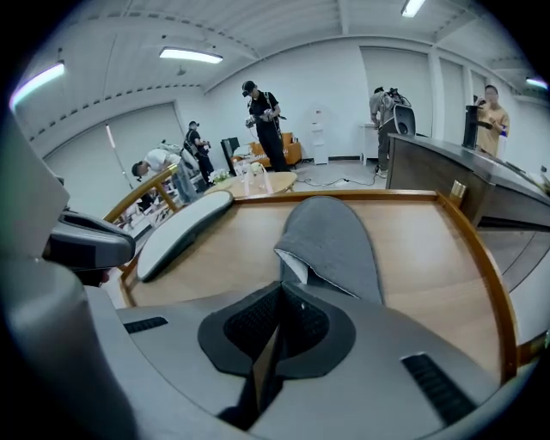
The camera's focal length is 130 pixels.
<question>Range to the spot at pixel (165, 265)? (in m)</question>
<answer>That's 0.185 m.</answer>
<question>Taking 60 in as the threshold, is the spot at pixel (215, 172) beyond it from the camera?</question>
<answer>no</answer>
